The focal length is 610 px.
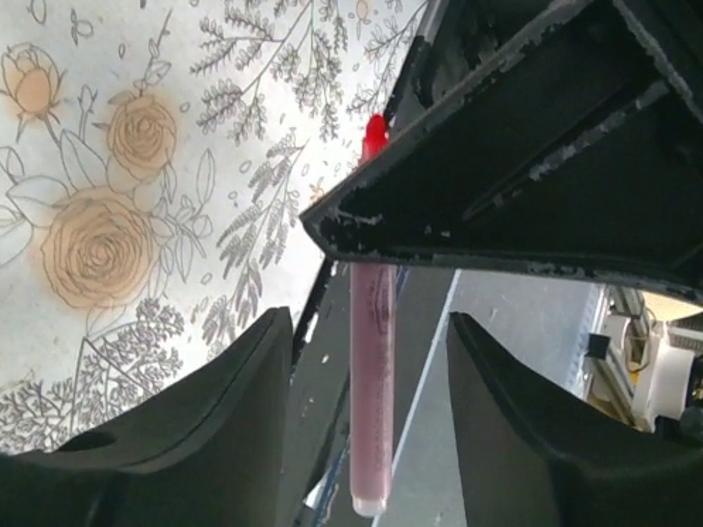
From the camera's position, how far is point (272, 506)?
109 mm

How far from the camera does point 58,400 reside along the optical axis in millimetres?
199

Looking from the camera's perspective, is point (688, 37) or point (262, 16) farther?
point (262, 16)

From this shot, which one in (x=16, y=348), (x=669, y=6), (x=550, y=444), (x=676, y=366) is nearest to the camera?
(x=550, y=444)

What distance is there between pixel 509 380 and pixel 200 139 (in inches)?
6.60

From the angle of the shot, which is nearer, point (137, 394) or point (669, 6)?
point (669, 6)

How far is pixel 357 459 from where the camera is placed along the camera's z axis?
160 mm

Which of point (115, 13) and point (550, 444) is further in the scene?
point (115, 13)

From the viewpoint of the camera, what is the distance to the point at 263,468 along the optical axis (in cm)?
10.0

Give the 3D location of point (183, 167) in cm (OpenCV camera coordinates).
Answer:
(-6.1, -3.5, 22.3)

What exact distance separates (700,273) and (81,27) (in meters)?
0.18

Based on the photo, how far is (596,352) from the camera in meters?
0.72

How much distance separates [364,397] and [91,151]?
0.12m

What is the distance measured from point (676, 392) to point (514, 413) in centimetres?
97.7

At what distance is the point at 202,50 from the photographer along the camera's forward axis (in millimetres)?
222

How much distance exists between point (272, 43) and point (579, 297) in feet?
1.70

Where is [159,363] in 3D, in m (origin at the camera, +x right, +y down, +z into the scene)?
(-0.070, 0.037, 0.229)

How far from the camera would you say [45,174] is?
7.26 inches

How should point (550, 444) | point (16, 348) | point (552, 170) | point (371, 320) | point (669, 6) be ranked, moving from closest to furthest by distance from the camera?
point (550, 444), point (669, 6), point (552, 170), point (371, 320), point (16, 348)

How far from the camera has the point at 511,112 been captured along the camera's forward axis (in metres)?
0.12

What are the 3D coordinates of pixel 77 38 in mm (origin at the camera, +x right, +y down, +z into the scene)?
(-83, -68, 186)

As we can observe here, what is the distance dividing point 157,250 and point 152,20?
79 millimetres

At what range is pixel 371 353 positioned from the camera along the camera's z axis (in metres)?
0.15
